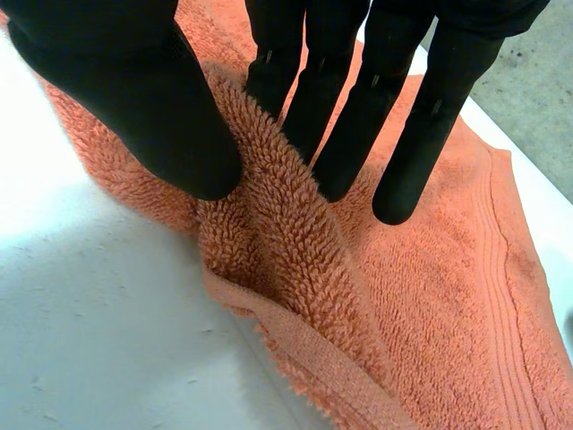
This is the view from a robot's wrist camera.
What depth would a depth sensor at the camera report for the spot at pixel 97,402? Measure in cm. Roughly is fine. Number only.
9

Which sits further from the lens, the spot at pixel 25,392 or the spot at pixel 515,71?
spot at pixel 515,71

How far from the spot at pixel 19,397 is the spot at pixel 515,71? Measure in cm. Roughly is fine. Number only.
61

